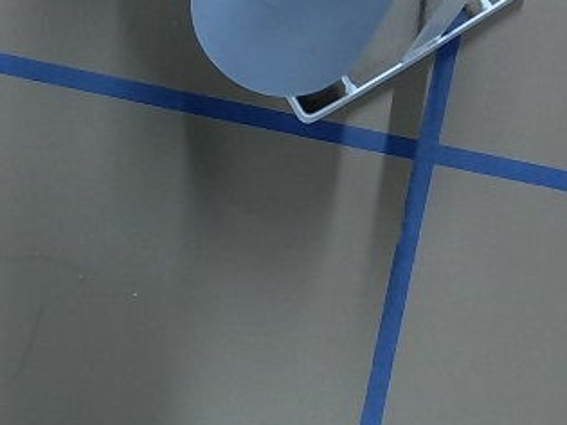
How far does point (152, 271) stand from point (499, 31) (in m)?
0.206

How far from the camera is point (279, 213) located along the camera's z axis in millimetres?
406

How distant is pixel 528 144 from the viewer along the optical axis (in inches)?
16.22

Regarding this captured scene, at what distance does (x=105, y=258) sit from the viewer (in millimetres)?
396

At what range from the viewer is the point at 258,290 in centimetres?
40.3

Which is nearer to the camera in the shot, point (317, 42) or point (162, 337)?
point (317, 42)

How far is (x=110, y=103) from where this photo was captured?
39.8 centimetres

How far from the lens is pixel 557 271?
409 millimetres

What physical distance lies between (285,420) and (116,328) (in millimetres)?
93

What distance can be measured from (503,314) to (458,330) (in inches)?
0.92

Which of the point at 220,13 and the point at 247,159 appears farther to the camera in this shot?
the point at 247,159

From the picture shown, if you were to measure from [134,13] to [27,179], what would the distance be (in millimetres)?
94

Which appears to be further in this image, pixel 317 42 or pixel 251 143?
pixel 251 143

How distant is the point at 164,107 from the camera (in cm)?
40.1

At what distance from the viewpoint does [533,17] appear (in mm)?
415

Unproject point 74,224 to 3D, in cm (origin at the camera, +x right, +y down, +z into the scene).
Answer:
(-10.0, 0.6, 39.4)

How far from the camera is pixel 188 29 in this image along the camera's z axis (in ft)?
1.325

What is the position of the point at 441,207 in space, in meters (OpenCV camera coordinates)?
(0.077, -0.002, 0.409)

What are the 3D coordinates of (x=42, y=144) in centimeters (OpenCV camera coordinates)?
(-11.5, -3.2, 39.3)

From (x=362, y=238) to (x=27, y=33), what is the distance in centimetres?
18.8

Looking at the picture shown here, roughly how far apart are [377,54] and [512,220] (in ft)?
0.342
